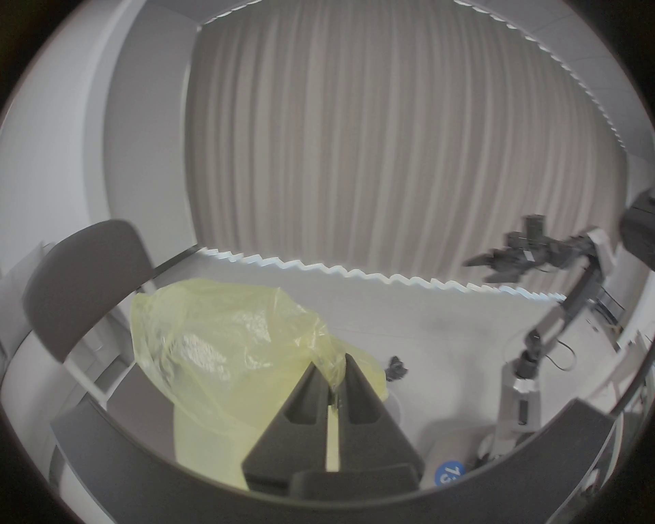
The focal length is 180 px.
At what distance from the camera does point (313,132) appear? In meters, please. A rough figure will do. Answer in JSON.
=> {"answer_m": 1.2}
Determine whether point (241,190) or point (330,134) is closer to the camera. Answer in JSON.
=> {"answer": "point (330,134)"}
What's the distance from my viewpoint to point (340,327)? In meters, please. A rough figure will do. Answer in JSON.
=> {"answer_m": 1.1}
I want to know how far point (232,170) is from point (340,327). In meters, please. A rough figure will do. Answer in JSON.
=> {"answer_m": 1.6}
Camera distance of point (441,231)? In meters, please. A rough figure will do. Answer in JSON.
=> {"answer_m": 1.3}
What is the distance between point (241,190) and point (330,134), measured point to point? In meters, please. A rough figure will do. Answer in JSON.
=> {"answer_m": 0.9}
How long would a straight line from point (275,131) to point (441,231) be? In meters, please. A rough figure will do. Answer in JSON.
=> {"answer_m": 1.6}
